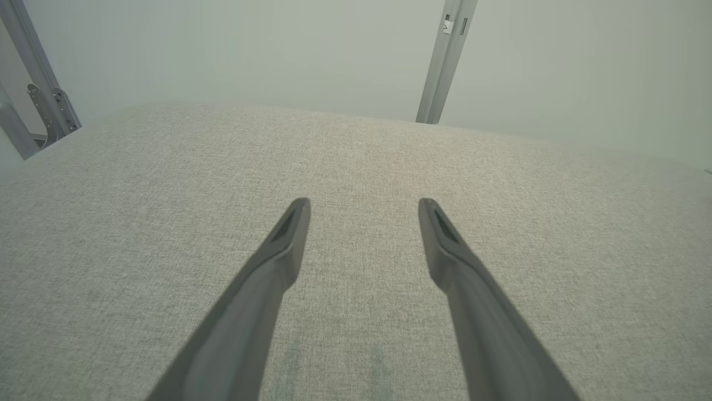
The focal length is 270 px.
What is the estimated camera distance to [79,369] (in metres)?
0.13

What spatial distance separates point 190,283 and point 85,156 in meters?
0.23

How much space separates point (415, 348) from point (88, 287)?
20.9 centimetres

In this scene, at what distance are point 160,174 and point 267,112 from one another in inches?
7.33

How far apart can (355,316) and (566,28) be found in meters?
0.81

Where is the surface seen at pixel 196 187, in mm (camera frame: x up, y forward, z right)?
(2, 240, -146)

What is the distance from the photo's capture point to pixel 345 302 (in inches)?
6.86

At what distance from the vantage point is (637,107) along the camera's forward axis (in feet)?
2.36

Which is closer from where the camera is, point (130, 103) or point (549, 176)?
point (549, 176)

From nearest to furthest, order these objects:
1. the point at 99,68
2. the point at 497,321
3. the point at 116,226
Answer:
the point at 497,321, the point at 116,226, the point at 99,68

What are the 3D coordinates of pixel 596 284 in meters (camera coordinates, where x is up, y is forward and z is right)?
(-0.074, 0.205, 0.185)

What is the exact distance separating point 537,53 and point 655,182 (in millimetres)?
435

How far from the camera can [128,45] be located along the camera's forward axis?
632 mm

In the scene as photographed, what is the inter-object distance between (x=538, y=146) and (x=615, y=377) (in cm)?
34.1

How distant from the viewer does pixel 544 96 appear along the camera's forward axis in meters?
0.71

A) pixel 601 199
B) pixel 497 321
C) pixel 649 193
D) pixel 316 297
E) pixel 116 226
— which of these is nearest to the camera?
pixel 497 321

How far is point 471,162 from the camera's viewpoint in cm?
32.9

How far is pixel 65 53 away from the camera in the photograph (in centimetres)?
63.8

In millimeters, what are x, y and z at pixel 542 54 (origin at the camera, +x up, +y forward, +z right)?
(331, 654, 449)

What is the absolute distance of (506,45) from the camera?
2.115ft

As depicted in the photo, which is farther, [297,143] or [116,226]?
[297,143]

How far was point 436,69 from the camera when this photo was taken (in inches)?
26.49

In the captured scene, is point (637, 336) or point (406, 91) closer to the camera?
point (637, 336)
